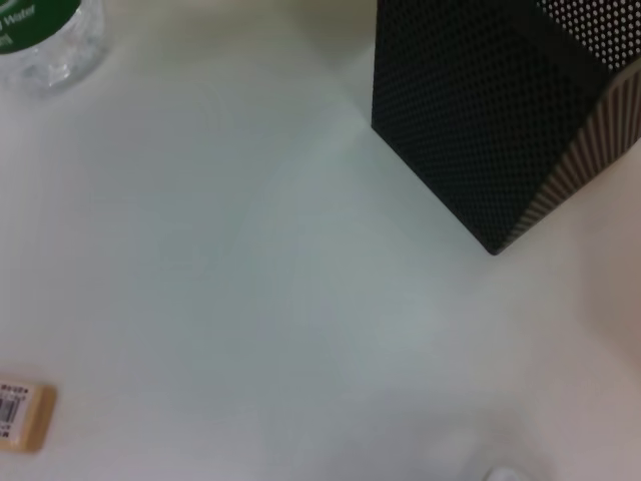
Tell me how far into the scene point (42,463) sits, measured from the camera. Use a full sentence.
The estimated depth of point (42,463) from the camera is 19.9 centimeters.
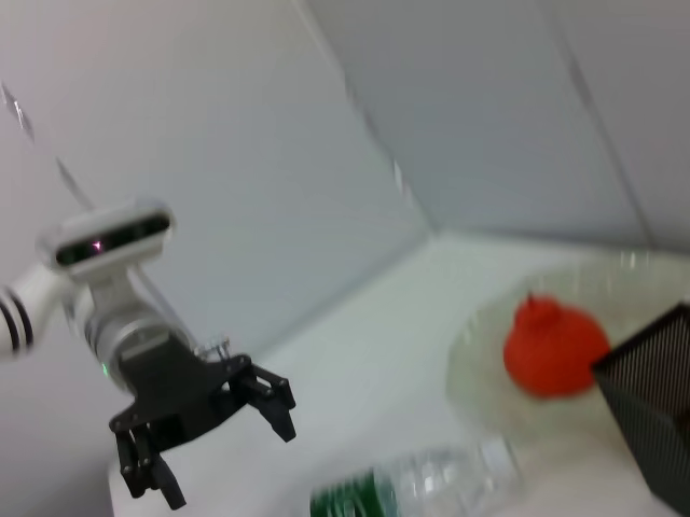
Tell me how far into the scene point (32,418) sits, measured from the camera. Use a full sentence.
The estimated depth of point (32,418) from the camera is 85.0 centimeters.
